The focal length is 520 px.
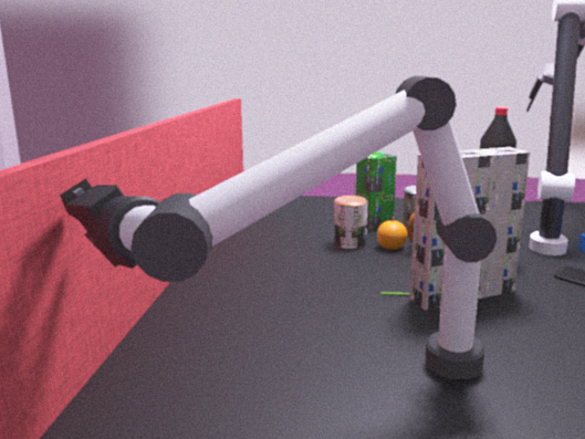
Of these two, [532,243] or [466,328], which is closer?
[466,328]

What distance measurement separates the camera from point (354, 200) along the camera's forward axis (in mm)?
1163

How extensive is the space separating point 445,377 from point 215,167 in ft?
2.69

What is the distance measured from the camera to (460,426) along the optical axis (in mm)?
603

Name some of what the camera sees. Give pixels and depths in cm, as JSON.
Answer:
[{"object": "box", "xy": [377, 187], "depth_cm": 126.3}, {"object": "can", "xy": [350, 222], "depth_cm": 115.3}]

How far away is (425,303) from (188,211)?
55.6 centimetres

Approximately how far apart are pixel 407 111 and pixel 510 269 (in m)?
0.50

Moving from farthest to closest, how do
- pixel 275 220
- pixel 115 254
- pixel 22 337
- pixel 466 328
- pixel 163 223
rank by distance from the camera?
1. pixel 275 220
2. pixel 466 328
3. pixel 22 337
4. pixel 115 254
5. pixel 163 223

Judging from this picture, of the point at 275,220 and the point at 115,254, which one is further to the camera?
the point at 275,220

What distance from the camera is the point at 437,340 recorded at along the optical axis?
0.72m

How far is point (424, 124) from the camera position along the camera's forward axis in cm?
59.2

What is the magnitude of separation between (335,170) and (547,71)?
110.3cm

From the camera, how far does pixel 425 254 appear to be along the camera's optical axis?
86.5 cm

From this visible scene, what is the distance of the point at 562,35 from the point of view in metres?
1.08

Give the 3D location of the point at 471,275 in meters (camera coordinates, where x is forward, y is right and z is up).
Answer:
(0.659, 0.233, -0.074)

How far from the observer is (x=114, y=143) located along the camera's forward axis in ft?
2.54

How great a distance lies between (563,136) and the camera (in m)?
1.08

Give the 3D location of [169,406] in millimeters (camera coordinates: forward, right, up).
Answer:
(665, -148, -229)
